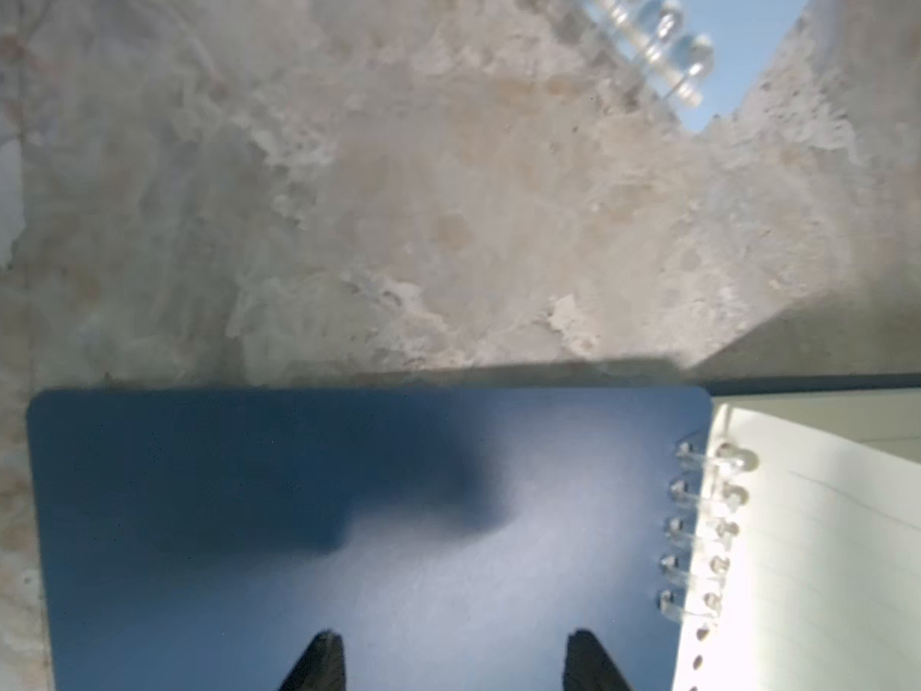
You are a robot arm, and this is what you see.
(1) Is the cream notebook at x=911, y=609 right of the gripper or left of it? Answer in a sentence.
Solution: Relative to my fingers, the cream notebook at x=911, y=609 is on my right.
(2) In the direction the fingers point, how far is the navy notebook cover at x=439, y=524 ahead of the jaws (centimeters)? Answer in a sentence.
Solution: In the pointing direction, the distance still to close between the jaws and the navy notebook cover at x=439, y=524 is 3.2 cm.
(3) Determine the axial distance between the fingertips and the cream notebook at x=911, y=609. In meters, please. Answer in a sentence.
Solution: The forward distance from the fingertips along the gripper's axis to the cream notebook at x=911, y=609 is 0.020 m.
